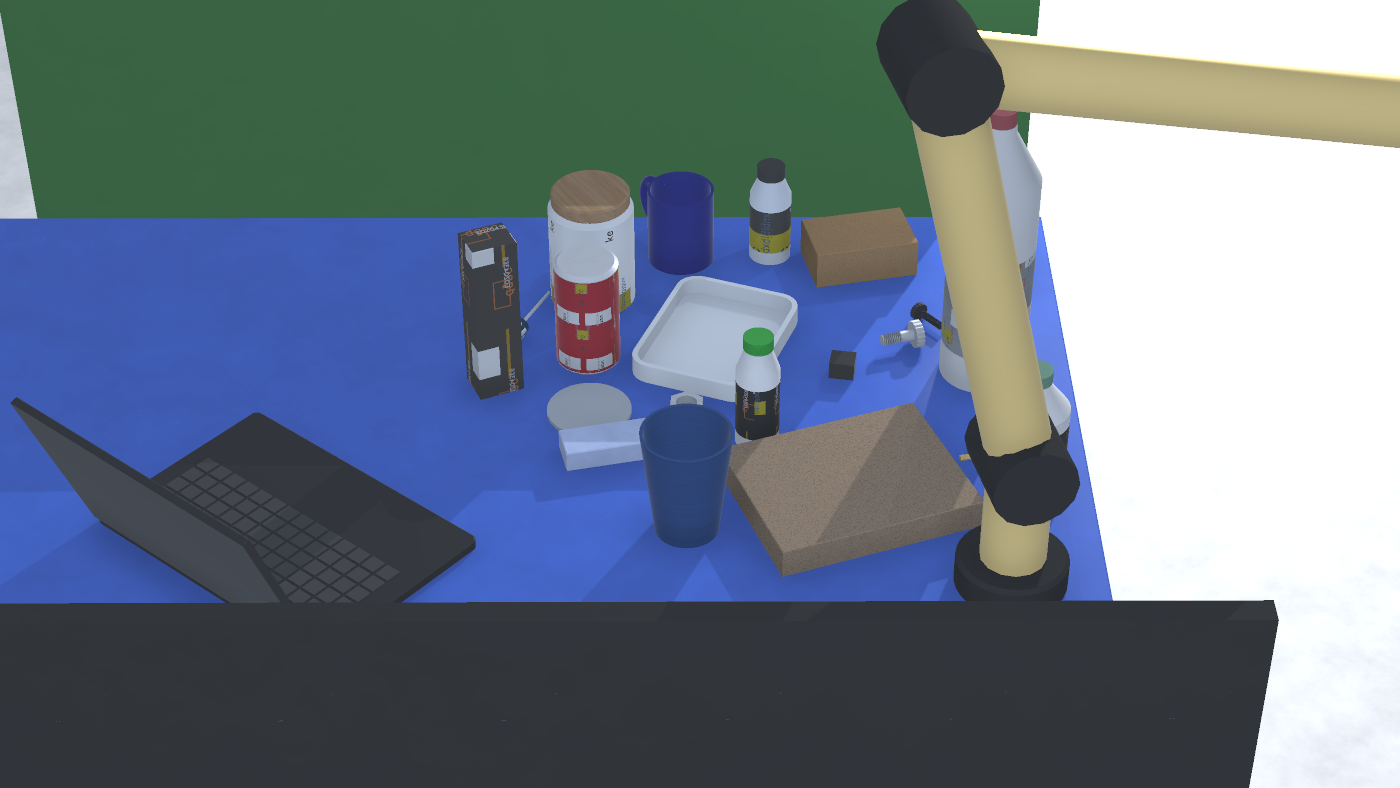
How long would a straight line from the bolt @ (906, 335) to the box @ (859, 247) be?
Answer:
0.4 feet
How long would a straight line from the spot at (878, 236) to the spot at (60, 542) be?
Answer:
3.0 feet
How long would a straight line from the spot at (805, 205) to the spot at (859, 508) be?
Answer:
2.5 feet
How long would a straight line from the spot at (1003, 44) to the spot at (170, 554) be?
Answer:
3.0 feet
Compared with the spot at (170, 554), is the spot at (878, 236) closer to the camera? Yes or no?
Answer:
No
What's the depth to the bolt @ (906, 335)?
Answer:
9.1 feet
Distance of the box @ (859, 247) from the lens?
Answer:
9.4 feet
